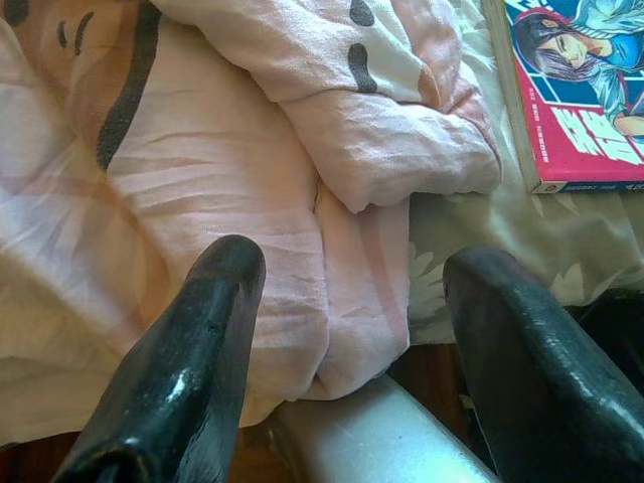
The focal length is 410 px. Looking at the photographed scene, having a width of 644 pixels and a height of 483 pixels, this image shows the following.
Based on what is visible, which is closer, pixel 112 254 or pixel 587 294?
pixel 112 254

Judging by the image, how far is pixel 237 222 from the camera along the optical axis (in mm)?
162

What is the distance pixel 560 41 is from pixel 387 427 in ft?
0.844

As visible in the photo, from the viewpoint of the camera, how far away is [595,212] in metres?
0.246

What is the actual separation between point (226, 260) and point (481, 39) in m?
0.247

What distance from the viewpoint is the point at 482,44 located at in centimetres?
25.6

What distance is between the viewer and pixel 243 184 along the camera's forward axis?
0.165 metres

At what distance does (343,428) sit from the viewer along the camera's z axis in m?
0.189

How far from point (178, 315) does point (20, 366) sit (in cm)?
18.0

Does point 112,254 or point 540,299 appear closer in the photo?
point 540,299

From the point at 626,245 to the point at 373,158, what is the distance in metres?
0.202

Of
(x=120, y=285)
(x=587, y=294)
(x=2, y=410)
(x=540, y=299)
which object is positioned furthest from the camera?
(x=587, y=294)

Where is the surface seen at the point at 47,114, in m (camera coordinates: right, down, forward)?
(-0.122, -0.057, 0.179)

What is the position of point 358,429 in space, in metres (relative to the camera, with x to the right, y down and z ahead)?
(0.016, 0.086, 0.187)

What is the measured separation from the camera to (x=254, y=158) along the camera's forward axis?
6.54 inches

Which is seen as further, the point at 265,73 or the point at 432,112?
the point at 432,112

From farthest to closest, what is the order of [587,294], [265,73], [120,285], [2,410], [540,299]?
[587,294], [2,410], [120,285], [265,73], [540,299]

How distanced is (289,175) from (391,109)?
5.0 cm

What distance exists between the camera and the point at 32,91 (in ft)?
0.593

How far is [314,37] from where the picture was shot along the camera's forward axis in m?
0.151

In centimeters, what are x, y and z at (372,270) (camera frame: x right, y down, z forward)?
(2.2, 1.2, 18.2)

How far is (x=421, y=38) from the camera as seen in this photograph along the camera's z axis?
0.189 m

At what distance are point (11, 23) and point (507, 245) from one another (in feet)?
0.896
